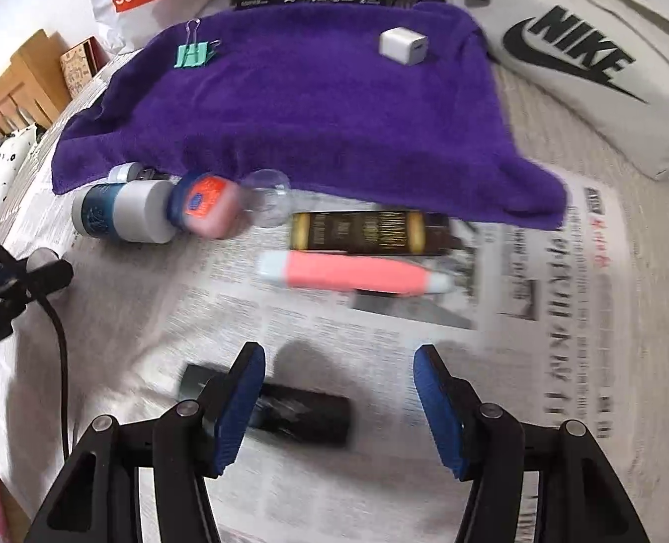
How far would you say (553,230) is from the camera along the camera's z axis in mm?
146

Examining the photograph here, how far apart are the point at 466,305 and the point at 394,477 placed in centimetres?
8.6

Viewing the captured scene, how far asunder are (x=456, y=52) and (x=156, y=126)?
0.259 meters

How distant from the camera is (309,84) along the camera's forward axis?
20.2 cm

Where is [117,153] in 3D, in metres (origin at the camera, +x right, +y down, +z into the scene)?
(-0.153, -0.083, 0.164)

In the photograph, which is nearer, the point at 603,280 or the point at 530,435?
the point at 530,435

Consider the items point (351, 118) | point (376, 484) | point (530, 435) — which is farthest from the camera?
point (351, 118)

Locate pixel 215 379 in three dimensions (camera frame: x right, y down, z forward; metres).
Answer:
(-0.038, 0.035, 0.089)

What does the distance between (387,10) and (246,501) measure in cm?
37.3

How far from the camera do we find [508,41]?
0.186 metres

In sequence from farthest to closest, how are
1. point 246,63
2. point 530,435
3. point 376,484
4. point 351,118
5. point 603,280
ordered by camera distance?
point 246,63, point 351,118, point 603,280, point 376,484, point 530,435

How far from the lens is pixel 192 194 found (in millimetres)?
147

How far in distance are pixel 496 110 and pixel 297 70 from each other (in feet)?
0.525

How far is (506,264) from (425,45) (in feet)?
0.643

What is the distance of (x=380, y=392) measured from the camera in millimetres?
124

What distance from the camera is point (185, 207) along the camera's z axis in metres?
0.146

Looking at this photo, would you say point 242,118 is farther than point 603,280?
Yes

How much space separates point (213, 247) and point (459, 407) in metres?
0.140

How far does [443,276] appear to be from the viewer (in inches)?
5.34

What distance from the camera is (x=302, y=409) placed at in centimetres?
11.1

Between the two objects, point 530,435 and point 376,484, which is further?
point 376,484

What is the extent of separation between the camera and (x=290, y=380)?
0.128 meters

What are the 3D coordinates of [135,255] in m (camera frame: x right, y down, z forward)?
(-0.122, -0.010, 0.159)
